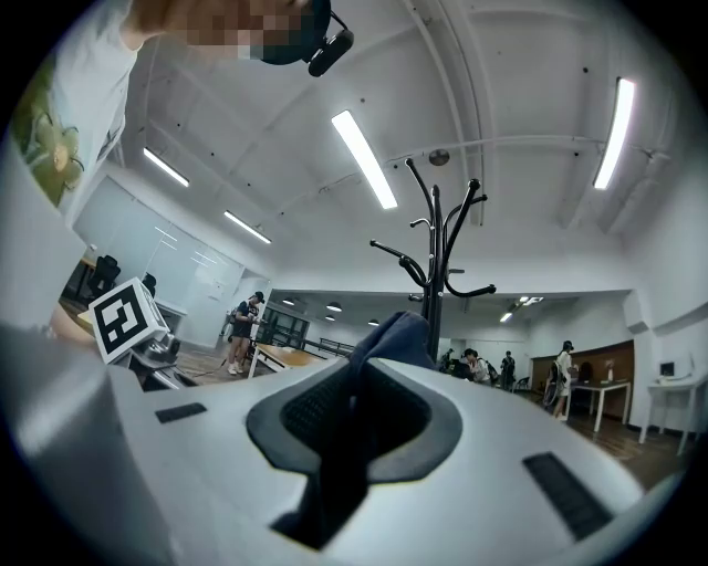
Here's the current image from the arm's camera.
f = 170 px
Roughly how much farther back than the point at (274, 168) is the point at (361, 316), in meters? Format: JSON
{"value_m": 2.00}
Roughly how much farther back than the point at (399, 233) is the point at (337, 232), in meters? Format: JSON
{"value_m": 0.66}
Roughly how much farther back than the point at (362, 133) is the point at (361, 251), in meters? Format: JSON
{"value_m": 2.37}
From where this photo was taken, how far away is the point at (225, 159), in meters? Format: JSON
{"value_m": 2.45}
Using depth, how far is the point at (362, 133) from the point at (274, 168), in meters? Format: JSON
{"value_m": 2.20}
